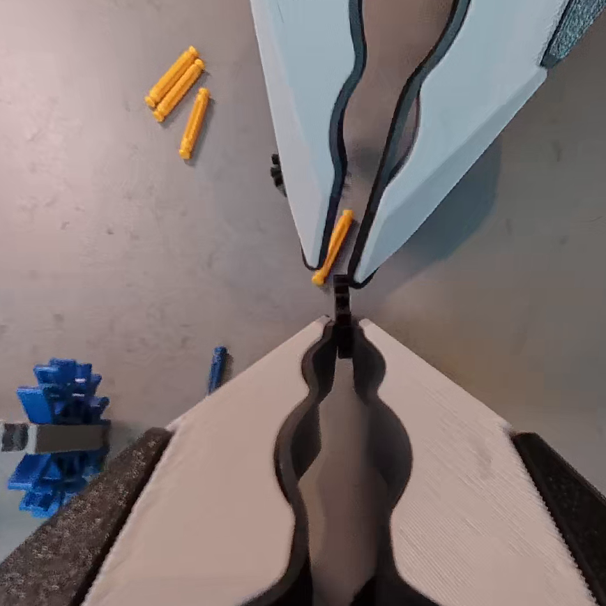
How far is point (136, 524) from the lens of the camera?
77 mm

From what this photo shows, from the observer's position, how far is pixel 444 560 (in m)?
0.068

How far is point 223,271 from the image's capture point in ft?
0.582

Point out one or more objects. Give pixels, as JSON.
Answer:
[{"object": "small black connector", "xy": [342, 305]}]

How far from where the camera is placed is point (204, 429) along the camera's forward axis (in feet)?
0.317

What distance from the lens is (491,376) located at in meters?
0.158

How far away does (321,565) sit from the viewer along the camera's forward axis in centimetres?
14.0

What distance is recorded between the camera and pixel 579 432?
149 millimetres

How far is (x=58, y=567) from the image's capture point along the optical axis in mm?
71
